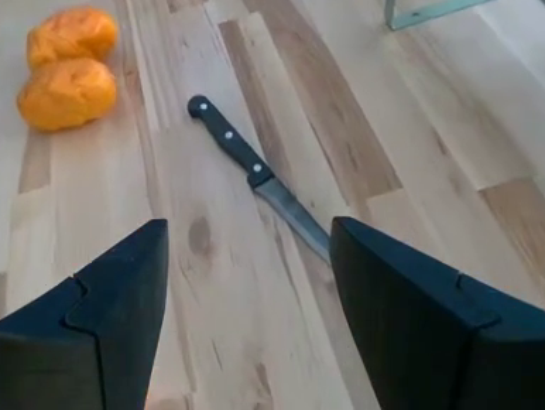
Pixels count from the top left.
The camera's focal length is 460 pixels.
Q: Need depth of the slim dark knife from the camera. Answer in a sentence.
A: The camera sees the slim dark knife at a depth of 34.8 cm.
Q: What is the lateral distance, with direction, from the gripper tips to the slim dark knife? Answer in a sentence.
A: The off-center distance of the slim dark knife from the gripper centerline is 2.9 cm right.
